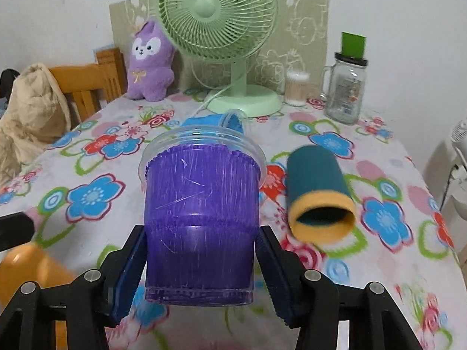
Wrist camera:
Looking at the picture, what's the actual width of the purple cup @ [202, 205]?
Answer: about 5.5 cm
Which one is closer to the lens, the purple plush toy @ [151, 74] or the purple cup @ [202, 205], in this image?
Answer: the purple cup
